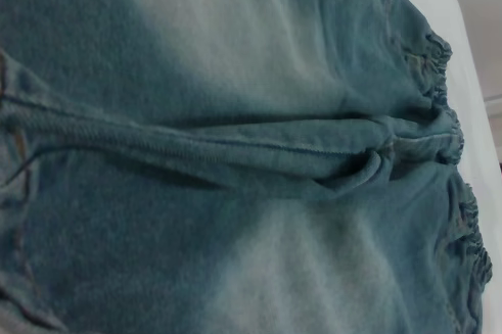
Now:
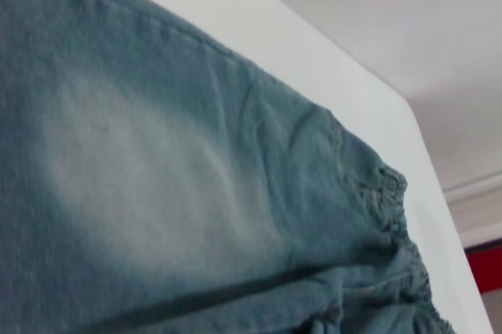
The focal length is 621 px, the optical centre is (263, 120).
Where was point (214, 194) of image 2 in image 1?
[273, 28]
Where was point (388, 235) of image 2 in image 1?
[429, 100]
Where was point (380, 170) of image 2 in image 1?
[427, 35]
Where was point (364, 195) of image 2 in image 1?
[408, 59]
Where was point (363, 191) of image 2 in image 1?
[408, 55]
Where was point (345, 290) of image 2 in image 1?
[394, 135]
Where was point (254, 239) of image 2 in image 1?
[309, 78]
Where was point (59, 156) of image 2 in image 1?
out of view
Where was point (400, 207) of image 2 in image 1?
[442, 76]
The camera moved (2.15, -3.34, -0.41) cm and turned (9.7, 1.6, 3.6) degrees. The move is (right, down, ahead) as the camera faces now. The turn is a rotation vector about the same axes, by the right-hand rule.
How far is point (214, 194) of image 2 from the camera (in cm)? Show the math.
Same point in image 1: (273, 28)
Lens distortion: small
Corrected for the turn = (273, 28) rotated by (-9.7, -1.6, -3.6) degrees = (253, 134)
Shift in y = 134 - 194 = -60 px
Pixels from centre = 134 - 120 = 14 px
Depth = (focal length * move down - pixels from centre * move ahead) / shift = (621 * (-3.34) - 14 * (-0.41)) / (-60) = (-2074.14 - (-5.74)) / (-60) = -2068.4 / (-60) = 34.5 cm
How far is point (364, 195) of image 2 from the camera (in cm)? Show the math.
Same point in image 1: (408, 59)
Lens distortion: small
Corrected for the turn = (408, 59) rotated by (-9.7, -1.6, -3.6) degrees = (389, 156)
Shift in y = 156 - 195 = -39 px
Pixels from centre = 156 - 120 = 36 px
Depth = (focal length * move down - pixels from centre * move ahead) / shift = (621 * (-3.34) - 36 * (-0.41)) / (-39) = (-2074.14 - (-14.76)) / (-39) = -2059.38 / (-39) = 52.8 cm
